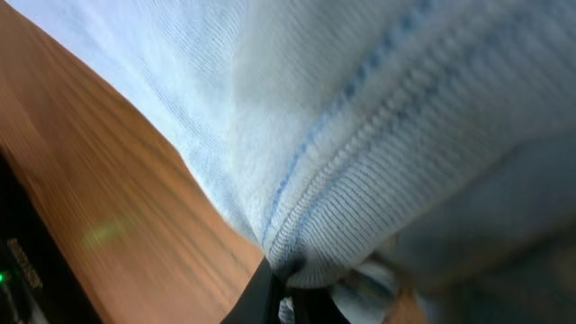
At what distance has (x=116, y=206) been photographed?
17.4cm

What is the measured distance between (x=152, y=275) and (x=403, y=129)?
6.48 inches

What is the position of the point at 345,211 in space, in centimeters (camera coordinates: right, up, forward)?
(1.7, -1.5, 8.5)

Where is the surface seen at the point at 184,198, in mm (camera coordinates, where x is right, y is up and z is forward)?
(-48, -18, 138)

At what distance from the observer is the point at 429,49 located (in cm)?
6.9

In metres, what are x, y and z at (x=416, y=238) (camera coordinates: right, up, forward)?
(0.036, -0.022, 0.081)

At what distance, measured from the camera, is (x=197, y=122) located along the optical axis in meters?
0.12

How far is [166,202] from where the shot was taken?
5.73 inches

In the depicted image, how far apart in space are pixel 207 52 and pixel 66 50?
0.360 feet

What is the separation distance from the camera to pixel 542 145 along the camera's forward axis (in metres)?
0.06

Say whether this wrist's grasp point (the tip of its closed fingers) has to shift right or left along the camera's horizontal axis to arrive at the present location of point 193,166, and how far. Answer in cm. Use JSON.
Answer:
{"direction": "left", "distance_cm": 4.0}

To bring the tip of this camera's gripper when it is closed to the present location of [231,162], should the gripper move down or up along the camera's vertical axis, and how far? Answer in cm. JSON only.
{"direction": "up", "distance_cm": 3.4}

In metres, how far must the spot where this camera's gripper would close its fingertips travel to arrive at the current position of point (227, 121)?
0.06

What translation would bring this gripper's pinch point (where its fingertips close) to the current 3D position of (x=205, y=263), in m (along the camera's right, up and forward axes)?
(-0.039, -0.015, 0.047)

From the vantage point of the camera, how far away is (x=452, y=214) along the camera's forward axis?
7.6cm

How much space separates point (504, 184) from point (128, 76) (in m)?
0.15

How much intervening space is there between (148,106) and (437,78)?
0.12m

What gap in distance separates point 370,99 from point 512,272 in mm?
57

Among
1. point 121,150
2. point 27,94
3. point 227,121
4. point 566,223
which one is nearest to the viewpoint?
point 566,223

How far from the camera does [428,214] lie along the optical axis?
0.257ft

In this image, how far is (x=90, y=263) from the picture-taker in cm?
21.6

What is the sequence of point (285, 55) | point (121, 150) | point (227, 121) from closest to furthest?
point (285, 55), point (227, 121), point (121, 150)

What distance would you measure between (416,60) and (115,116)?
0.473 feet

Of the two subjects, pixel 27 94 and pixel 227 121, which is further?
pixel 27 94

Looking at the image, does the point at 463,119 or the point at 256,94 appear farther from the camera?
the point at 256,94

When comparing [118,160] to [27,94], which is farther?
[27,94]

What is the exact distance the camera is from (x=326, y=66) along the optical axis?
83 mm
